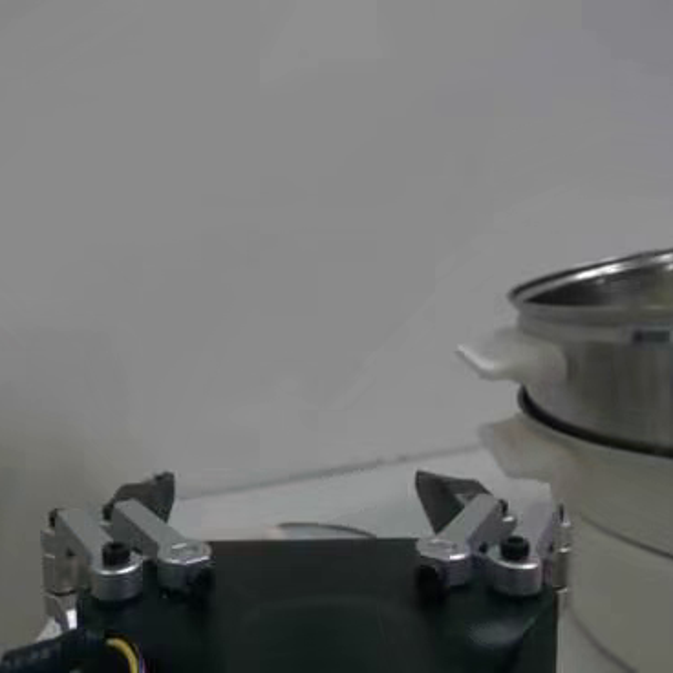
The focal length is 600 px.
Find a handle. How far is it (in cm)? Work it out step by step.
Location: (512, 355)
Endpoints: (460, 347), (565, 364)
Apparent size = √((565 - 460)² + (364 - 347)²) = 106 px
Physical size ≈ 6.4 cm
Distance from the camera = focal length · physical size / apparent size = 600 · 6.4 / 106 = 36.2 cm
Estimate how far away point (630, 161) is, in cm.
66.3
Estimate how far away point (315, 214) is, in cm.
70.1
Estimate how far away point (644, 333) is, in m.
0.27
